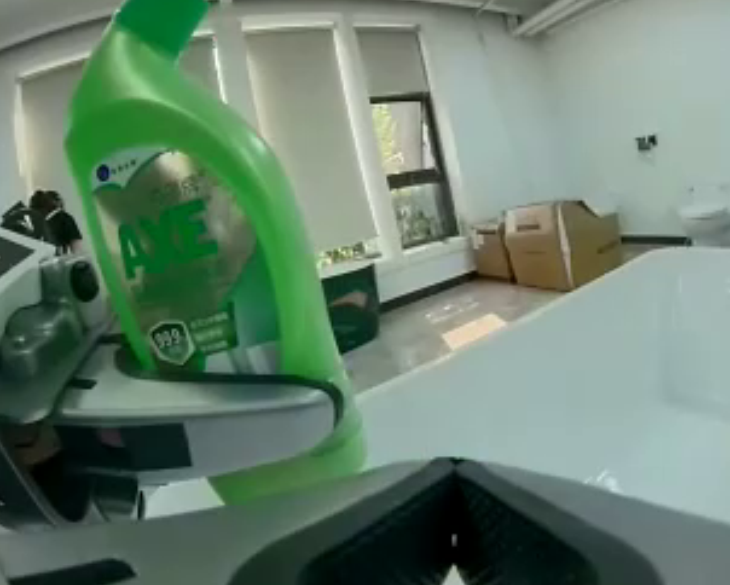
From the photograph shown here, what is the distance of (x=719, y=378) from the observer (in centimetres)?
69.9

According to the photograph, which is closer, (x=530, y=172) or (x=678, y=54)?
(x=678, y=54)

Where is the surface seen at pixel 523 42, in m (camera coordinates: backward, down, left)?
(-3.186, -2.713, -1.563)

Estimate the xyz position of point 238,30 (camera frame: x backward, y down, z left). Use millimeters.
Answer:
(-2440, -1935, 1042)

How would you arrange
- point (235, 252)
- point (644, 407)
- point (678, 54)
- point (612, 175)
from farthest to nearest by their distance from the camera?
point (612, 175) → point (678, 54) → point (644, 407) → point (235, 252)

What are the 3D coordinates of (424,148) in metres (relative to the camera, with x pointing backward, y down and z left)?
(-3.376, -1.400, -0.536)

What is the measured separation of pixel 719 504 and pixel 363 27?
3.790m

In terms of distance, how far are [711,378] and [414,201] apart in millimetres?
3000

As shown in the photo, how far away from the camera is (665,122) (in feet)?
7.489

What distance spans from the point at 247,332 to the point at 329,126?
3.067 m

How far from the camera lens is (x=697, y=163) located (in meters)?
2.138

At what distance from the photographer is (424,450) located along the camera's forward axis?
63.2cm

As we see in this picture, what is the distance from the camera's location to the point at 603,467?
2.396ft

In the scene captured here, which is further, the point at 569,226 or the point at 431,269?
the point at 431,269

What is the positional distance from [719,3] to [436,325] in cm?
337.5

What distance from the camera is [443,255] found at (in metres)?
3.208

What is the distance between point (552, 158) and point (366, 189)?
6.839ft

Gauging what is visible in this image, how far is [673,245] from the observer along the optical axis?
101.46 inches

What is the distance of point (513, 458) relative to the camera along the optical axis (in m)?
0.693

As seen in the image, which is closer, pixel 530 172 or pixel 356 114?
pixel 356 114

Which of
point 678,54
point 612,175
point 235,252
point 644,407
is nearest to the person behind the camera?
point 235,252

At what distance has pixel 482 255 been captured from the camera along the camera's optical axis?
309.7 cm

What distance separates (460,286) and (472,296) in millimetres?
396
